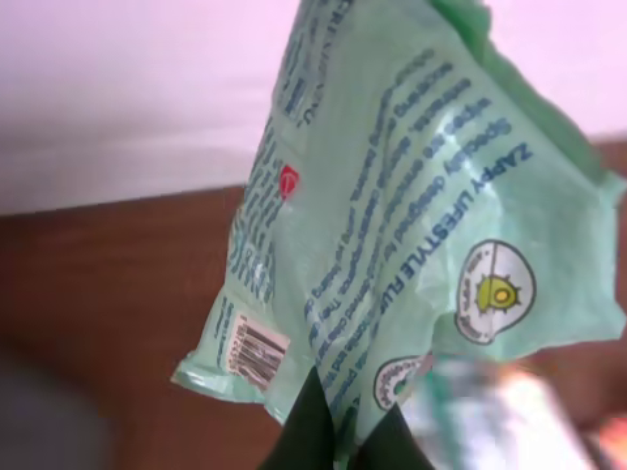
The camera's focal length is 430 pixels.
(1) Give me the range from the camera to the pale green packet located at <427, 196>.
Solution: 63 millimeters
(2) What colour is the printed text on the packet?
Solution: The printed text on the packet is blue.
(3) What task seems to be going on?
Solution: Picking up a plastic packet
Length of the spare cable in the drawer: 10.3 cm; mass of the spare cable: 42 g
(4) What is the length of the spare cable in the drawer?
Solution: 10.3 cm
(5) Need depth of the point at <442, 178> from the camera.
Solution: 62 millimeters
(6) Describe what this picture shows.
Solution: A dark gripper holds a crinkled pale green packet with blue writing and a barcode above a blurry brown surface, with a pale area behind it and some colourful items at the lower right.
